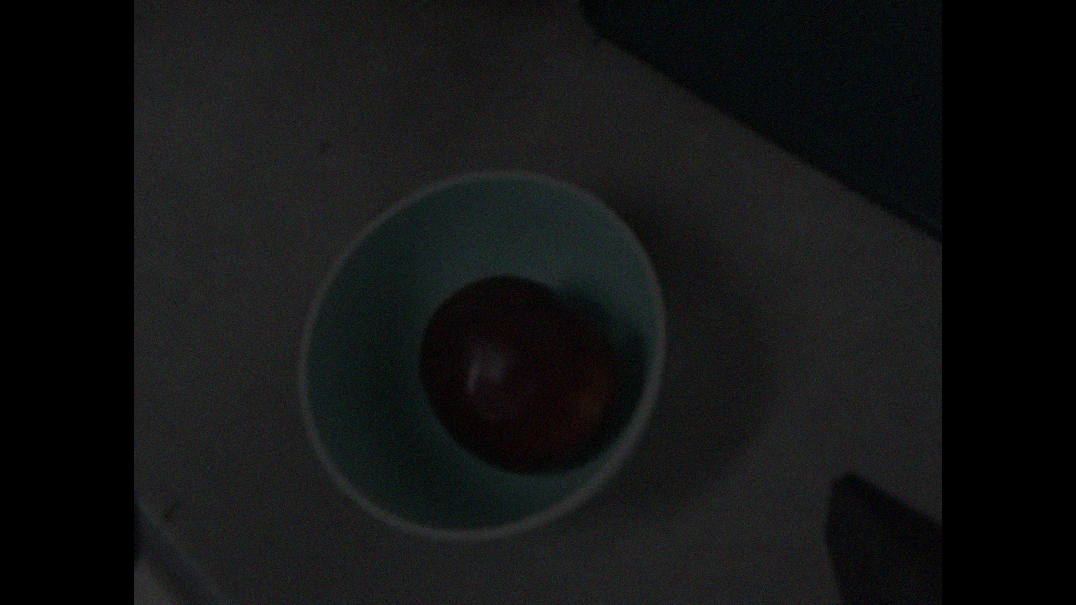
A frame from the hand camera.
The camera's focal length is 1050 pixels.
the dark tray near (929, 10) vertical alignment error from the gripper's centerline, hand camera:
1.9 cm up
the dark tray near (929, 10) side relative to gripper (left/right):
Right
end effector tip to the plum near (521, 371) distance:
19.5 cm
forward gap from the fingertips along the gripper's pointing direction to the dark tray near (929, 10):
28.0 cm
